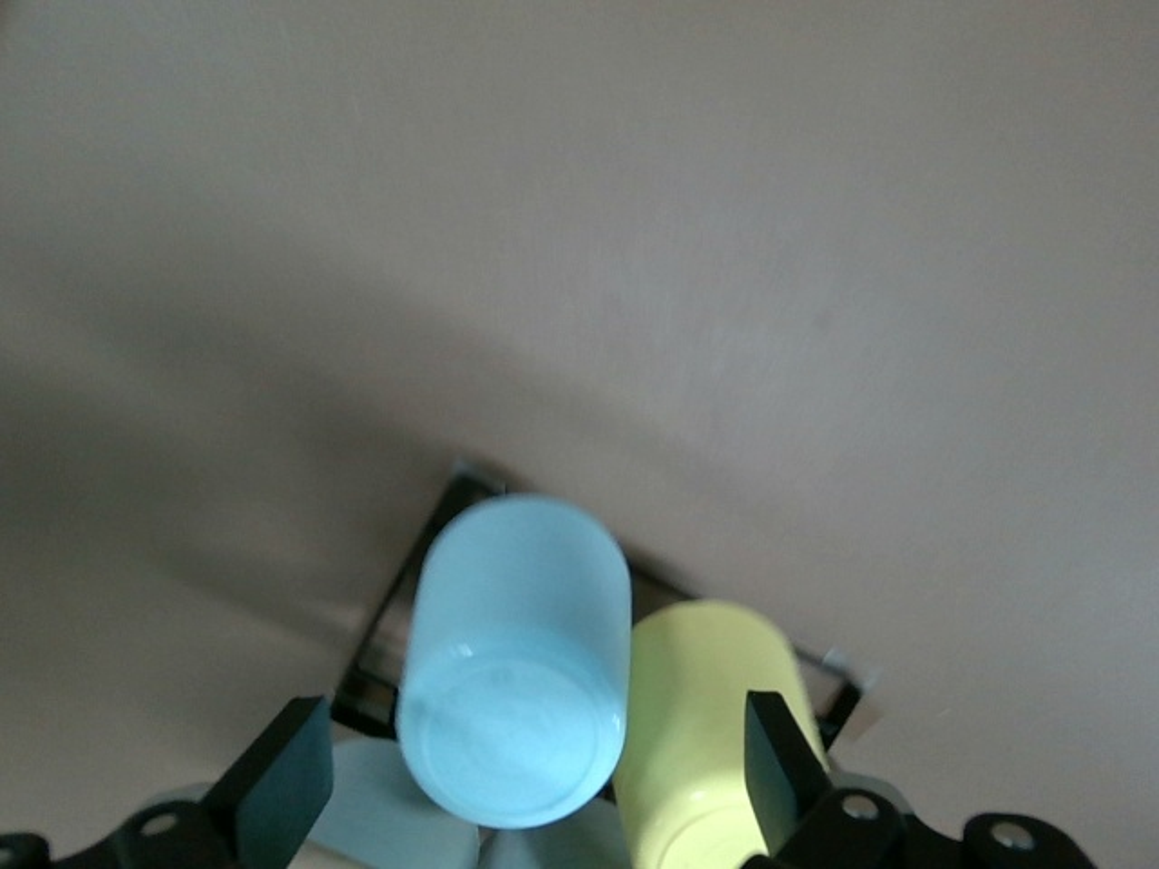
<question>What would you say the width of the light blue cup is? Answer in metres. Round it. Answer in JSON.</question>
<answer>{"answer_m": 0.06}</answer>
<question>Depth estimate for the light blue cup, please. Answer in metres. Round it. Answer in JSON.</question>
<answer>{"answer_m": 0.18}</answer>
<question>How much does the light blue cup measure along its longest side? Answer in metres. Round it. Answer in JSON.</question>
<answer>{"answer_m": 0.10}</answer>
